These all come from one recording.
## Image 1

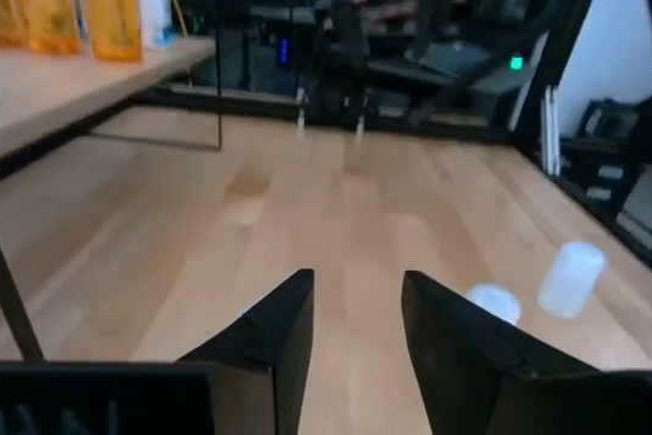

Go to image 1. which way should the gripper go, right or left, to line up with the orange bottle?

Left

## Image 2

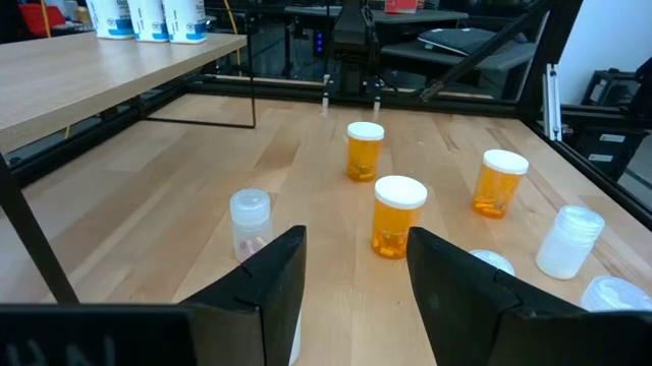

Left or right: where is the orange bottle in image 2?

Right

